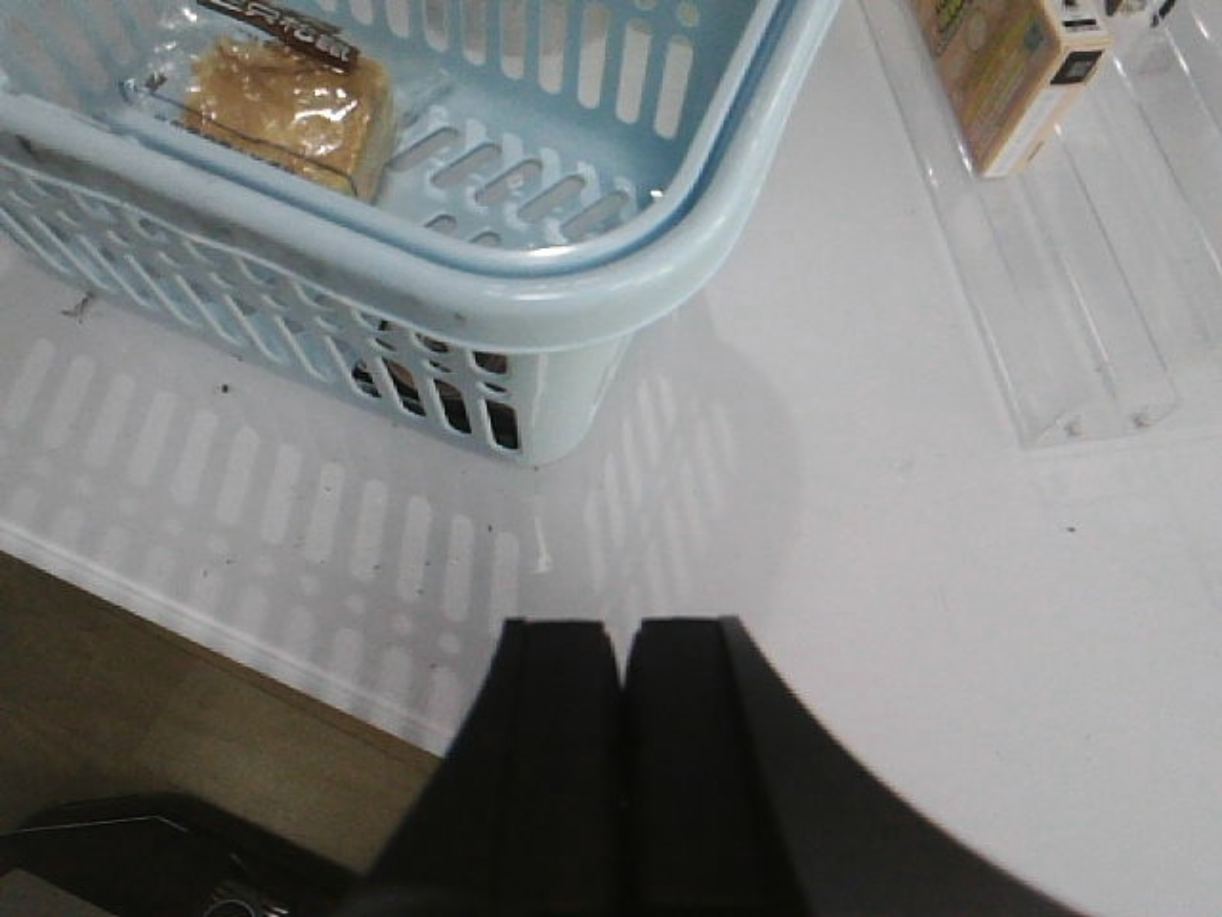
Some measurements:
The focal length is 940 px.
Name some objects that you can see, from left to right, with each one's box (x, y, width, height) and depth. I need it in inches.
1. light blue plastic basket: [0, 0, 838, 464]; 17.5 in
2. packaged brown bread: [181, 36, 216, 165]; 15.3 in
3. clear acrylic tray: [863, 0, 359, 445]; 17.7 in
4. small cardboard box: [911, 0, 200, 178]; 16.7 in

